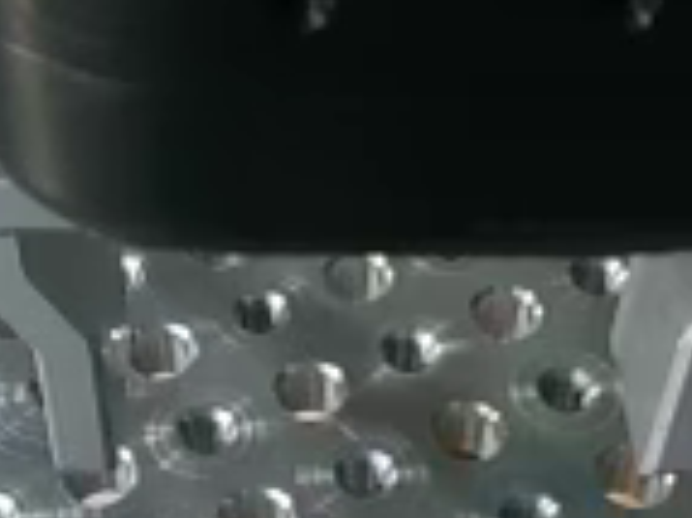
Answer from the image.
estimated depth of the spot at 12,409:
18 cm.
the spot at 466,491 depth:
17 cm.
camera range to the spot at 249,413:
18 cm.
